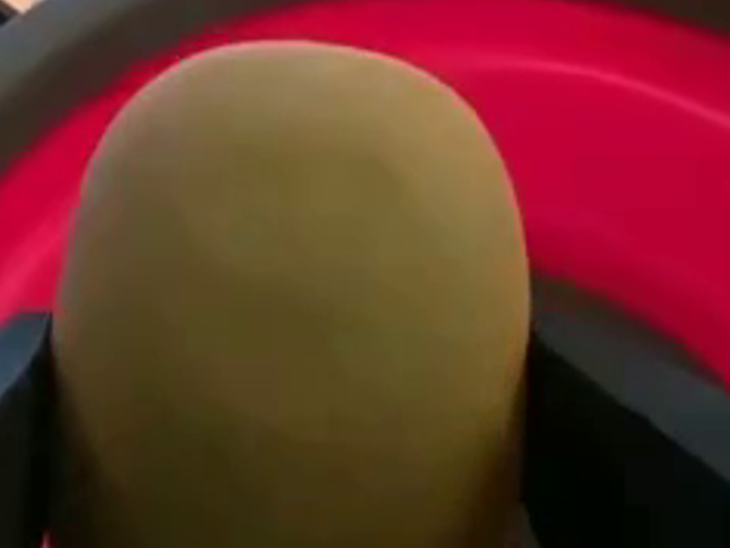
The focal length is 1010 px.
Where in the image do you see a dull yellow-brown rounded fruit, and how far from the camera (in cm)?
[292, 295], 8.8 cm

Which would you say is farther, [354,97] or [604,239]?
[604,239]

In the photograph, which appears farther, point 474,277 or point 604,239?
point 604,239

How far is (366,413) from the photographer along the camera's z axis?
89 mm

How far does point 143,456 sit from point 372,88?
0.132 feet

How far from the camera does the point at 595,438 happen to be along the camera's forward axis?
9.0cm

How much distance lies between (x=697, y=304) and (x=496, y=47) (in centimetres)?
6.3

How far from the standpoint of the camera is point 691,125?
0.188 m

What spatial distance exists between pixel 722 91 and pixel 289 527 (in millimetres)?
129

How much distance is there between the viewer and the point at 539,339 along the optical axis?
10.1cm

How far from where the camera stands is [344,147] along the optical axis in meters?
0.091

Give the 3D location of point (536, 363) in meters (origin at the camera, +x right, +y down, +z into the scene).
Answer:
(0.016, 0.008, 0.099)

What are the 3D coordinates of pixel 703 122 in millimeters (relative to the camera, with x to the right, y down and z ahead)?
(59, -27, 187)

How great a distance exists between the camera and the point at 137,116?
9.6 cm

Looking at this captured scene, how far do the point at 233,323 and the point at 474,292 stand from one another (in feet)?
0.073

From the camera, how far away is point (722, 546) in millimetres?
75

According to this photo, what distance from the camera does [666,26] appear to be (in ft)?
0.592

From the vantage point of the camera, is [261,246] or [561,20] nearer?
[261,246]
